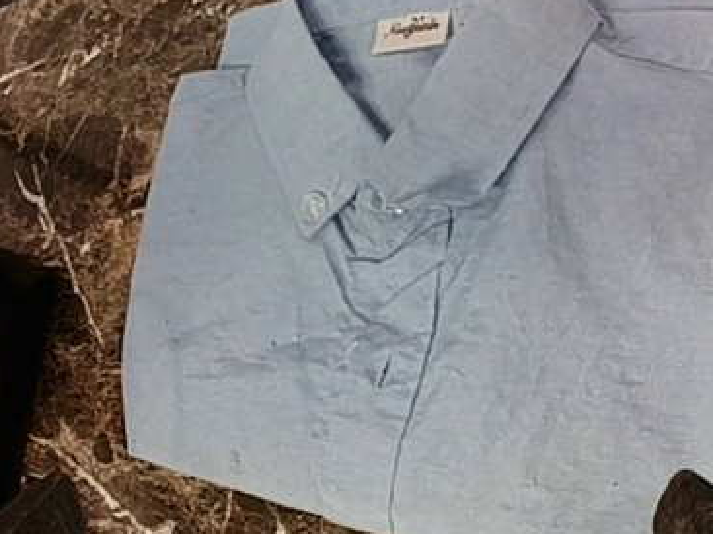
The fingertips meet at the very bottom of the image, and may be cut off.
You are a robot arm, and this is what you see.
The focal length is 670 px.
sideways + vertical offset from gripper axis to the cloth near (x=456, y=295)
1.2 inches to the right and 1.9 inches down
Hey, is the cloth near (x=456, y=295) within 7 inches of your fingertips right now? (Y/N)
Y
